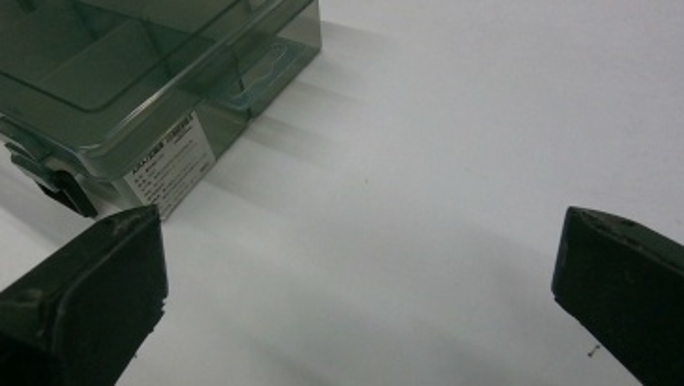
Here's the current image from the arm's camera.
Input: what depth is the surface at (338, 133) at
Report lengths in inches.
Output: Depth: 7.0 inches.
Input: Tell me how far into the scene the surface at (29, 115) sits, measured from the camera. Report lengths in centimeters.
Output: Roughly 12.5 centimeters.
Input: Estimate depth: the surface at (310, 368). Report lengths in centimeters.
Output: About 12.0 centimeters from the camera.
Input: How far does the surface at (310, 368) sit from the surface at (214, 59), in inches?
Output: Roughly 4.3 inches in a straight line.
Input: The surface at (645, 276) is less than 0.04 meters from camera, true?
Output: no
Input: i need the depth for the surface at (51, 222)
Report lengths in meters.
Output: Close to 0.157 meters.
